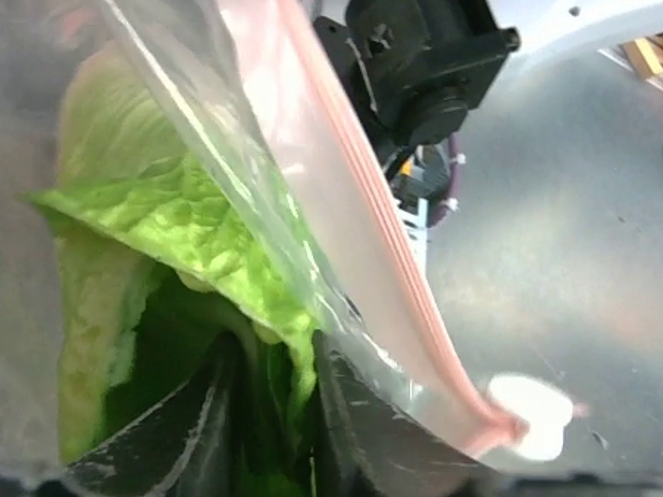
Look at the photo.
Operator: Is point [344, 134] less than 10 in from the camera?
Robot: yep
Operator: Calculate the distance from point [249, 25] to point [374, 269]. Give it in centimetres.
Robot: Estimated: 4.8 cm.
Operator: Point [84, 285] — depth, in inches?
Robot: 4.9 in or so.
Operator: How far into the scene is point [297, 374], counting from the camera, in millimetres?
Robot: Looks like 121 mm.
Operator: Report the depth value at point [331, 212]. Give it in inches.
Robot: About 4.4 in.
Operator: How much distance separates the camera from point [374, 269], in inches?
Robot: 4.6 in.
